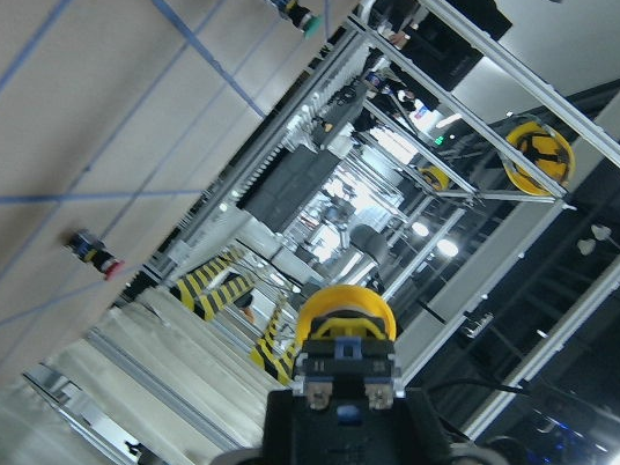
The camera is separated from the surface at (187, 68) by 69.6 centimeters.
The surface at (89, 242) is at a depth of 78.3 centimeters.
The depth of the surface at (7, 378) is 103.3 centimeters.
